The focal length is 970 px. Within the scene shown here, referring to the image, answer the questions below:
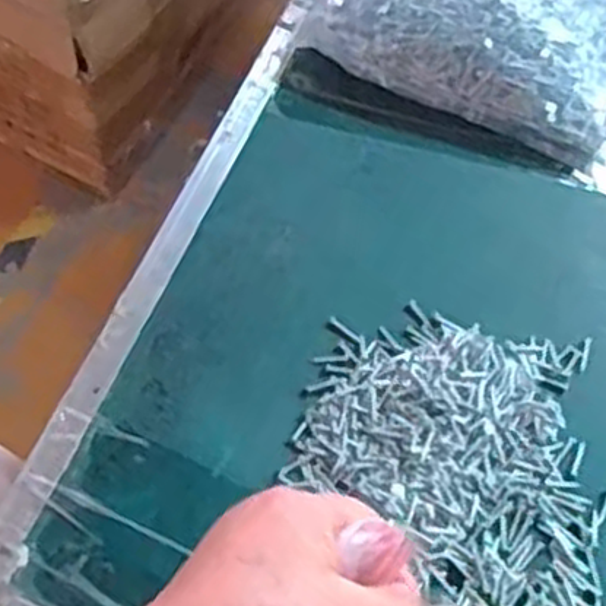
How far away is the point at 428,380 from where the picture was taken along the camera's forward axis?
20.84 inches

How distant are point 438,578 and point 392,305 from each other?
0.485ft

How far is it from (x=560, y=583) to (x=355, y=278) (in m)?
0.187

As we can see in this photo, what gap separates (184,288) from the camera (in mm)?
563

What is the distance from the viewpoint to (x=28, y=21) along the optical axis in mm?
1130

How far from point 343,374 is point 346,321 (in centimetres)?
3.5

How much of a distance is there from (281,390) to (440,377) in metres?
0.085

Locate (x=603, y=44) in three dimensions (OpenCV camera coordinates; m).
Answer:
(0.185, -0.161, 0.606)

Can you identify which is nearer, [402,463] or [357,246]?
[402,463]

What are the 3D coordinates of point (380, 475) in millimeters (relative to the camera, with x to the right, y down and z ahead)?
(37, 85, 509)

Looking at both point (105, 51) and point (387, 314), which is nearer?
point (387, 314)

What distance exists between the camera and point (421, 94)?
61.5cm

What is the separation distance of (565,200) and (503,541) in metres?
0.205

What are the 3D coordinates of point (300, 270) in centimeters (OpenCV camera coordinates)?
(-0.2, -2.0, 57.3)

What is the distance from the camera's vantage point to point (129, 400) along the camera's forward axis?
535 millimetres

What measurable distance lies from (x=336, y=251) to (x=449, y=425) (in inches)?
4.81

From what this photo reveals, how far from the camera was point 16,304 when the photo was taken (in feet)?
4.459

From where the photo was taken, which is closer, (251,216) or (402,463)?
(402,463)

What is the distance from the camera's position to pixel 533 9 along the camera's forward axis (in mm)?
595

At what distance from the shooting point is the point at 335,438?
519mm

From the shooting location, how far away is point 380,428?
51.9 centimetres

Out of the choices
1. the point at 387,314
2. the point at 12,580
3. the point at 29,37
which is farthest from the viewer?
the point at 29,37

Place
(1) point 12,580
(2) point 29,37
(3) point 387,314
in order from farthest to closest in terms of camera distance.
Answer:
(2) point 29,37, (3) point 387,314, (1) point 12,580
